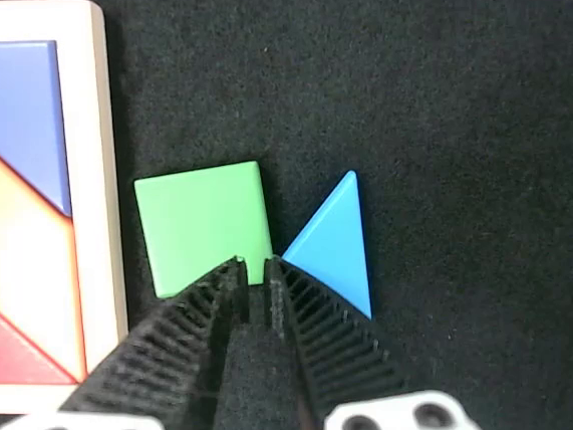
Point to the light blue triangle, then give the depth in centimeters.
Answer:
[332,243], 13.5 centimeters

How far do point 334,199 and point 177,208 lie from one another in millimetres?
47

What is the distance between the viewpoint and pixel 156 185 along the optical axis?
13.4cm

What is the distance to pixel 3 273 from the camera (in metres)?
0.138

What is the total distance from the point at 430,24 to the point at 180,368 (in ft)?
0.376

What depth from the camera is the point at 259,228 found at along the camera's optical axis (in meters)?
0.135

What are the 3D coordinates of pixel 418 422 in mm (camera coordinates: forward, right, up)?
(78, 22, -35)

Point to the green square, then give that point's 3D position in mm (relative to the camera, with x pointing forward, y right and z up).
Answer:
[203,222], at (135, -25, -2)

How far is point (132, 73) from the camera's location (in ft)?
0.453

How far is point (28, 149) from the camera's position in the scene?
133mm

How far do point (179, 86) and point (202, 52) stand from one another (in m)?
0.012

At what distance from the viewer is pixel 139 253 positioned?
0.480 feet

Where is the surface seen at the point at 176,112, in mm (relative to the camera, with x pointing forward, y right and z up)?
(139, -34, 32)

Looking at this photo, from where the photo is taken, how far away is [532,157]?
138 mm

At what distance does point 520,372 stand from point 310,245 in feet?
0.265

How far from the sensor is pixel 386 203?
142mm
